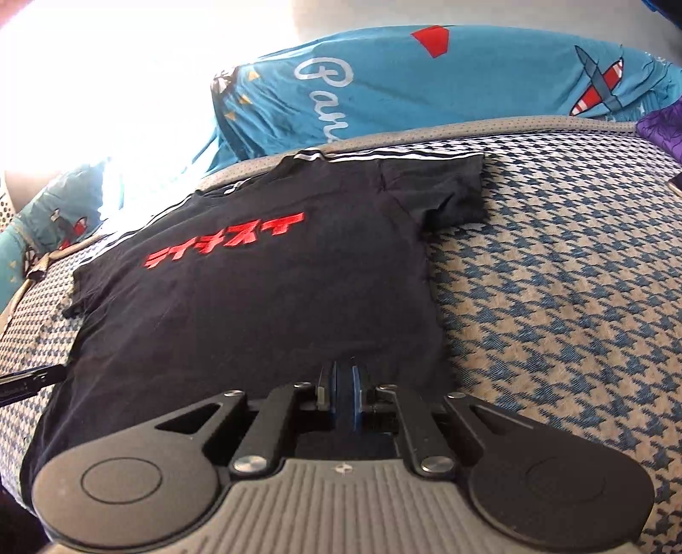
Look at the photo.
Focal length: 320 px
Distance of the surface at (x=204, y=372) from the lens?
221 millimetres

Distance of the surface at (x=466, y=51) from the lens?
341 millimetres

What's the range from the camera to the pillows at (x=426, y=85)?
377 millimetres

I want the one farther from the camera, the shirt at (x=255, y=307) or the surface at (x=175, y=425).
the shirt at (x=255, y=307)

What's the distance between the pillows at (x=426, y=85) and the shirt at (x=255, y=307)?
389 millimetres

